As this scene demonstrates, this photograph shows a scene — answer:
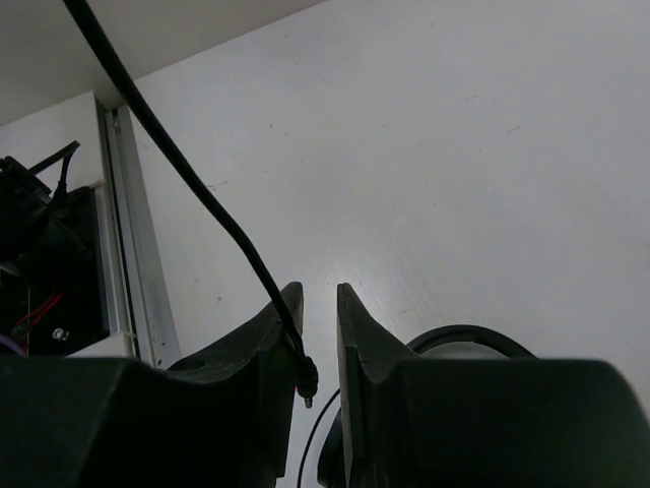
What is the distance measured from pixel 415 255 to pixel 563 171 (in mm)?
162

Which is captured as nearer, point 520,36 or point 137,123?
point 520,36

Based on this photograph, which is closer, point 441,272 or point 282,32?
point 441,272

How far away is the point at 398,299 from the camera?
1.074 ft

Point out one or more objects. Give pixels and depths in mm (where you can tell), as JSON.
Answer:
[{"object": "thin dark cable", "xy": [194, 188]}, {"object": "small black headphones", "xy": [467, 333], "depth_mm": 278}]

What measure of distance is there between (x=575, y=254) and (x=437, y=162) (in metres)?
0.15

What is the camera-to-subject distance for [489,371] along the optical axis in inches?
1.31

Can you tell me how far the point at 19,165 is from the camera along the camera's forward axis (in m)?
0.31

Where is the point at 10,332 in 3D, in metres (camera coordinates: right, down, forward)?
(-0.305, 0.087, 0.372)

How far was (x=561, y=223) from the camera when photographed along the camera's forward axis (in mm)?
338

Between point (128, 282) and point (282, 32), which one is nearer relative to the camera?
point (128, 282)

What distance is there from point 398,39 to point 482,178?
252 millimetres

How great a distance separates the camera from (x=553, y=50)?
0.46 metres

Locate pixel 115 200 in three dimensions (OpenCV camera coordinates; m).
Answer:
(-0.254, -0.047, 0.459)

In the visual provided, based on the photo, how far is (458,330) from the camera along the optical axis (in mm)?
278

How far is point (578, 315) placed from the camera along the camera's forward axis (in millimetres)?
296

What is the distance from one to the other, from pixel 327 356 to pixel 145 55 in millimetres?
494

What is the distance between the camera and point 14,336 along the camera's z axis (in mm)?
367
